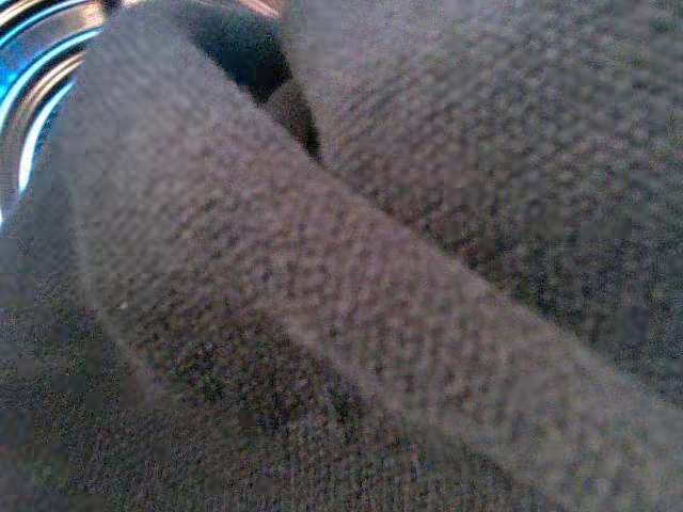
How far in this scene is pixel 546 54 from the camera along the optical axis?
66 mm

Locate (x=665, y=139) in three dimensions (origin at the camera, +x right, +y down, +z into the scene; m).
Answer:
(0.053, -0.019, 0.072)

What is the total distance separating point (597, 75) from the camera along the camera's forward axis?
65 mm

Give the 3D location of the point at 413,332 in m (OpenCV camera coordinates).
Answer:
(0.012, 0.014, 0.078)

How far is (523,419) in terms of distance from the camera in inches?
2.68

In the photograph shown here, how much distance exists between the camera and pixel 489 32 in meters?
0.07

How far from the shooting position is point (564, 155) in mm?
65

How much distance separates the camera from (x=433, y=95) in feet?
0.22

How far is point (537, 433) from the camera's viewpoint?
0.227 feet

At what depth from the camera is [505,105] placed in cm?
7.4

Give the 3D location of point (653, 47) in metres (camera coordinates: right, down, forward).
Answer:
(0.047, -0.031, 0.065)

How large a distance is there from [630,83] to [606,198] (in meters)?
0.02

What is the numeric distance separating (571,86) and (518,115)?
0.01 m

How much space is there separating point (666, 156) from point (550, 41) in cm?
2.8

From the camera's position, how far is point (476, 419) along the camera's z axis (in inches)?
2.80

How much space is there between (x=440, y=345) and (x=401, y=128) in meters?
0.04

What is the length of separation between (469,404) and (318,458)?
26 mm
